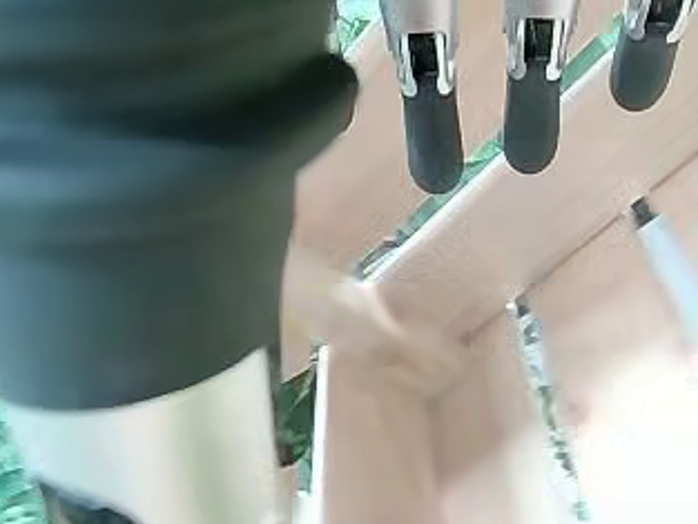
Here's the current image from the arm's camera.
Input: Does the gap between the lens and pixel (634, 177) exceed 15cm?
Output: Yes.
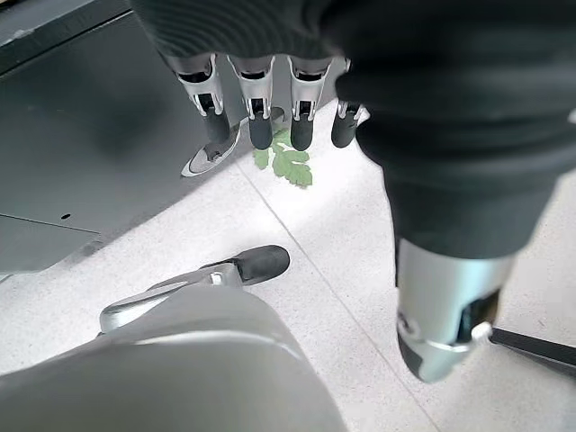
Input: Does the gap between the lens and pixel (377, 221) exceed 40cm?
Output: Yes.
